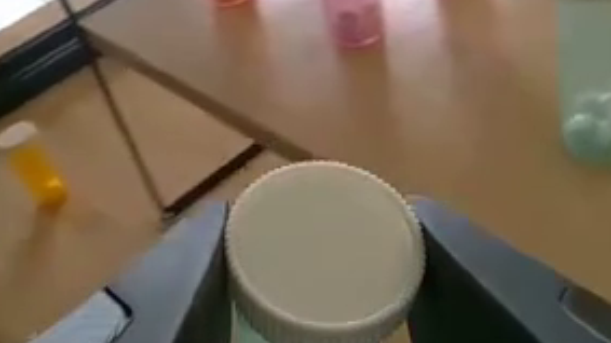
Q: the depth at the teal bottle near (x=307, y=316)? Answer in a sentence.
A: The teal bottle near (x=307, y=316) appears at a camera distance of 8.4 centimeters.
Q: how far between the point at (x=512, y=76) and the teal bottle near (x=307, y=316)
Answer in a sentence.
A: A string stretched from the point at (x=512, y=76) to the teal bottle near (x=307, y=316) would measure 18.7 centimeters.
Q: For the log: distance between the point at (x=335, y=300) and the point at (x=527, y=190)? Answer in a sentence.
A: The vector from the point at (x=335, y=300) to the point at (x=527, y=190) has a length of 13.8 centimeters.
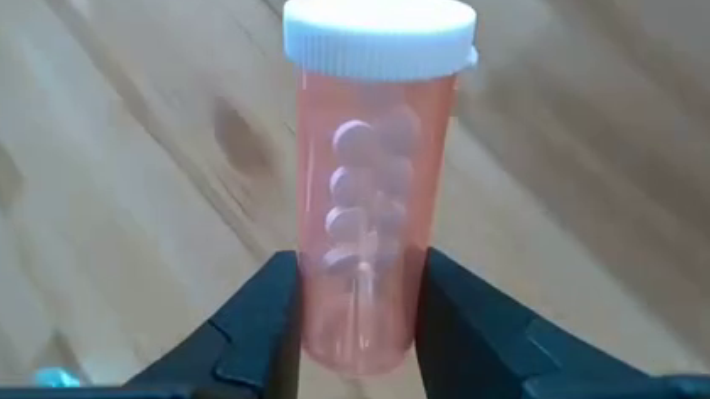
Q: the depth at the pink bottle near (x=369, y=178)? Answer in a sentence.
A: The pink bottle near (x=369, y=178) appears at a camera distance of 8.2 centimeters.
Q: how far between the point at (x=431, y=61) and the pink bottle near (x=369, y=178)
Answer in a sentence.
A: A string stretched from the point at (x=431, y=61) to the pink bottle near (x=369, y=178) would measure 1.9 centimeters.
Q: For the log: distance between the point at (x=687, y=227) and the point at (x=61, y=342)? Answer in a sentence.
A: The vector from the point at (x=687, y=227) to the point at (x=61, y=342) has a length of 28.0 centimeters.
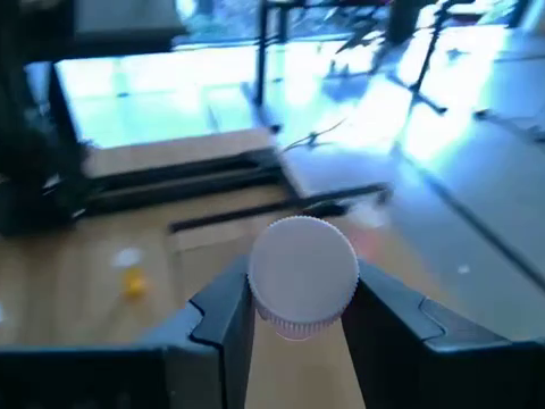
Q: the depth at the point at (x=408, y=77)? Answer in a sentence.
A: The point at (x=408, y=77) appears at a camera distance of 326.4 centimeters.
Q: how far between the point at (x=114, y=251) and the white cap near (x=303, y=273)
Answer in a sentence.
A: A string stretched from the point at (x=114, y=251) to the white cap near (x=303, y=273) would measure 46.4 centimeters.
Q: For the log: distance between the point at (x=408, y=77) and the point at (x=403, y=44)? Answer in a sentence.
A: The vector from the point at (x=408, y=77) to the point at (x=403, y=44) has a length of 43.2 centimeters.
